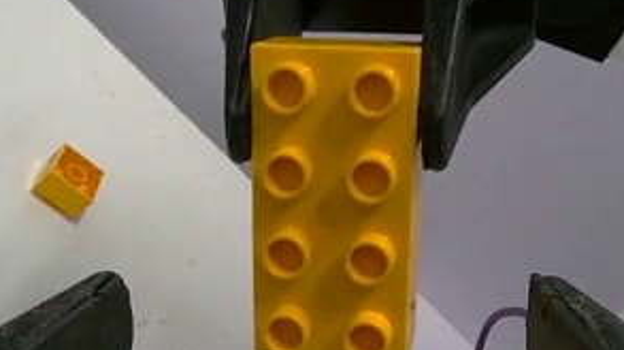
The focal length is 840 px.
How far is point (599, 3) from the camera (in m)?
0.292
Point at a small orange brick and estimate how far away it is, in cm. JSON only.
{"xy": [69, 180], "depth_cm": 51.1}
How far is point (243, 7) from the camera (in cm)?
16.7
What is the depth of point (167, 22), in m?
0.720
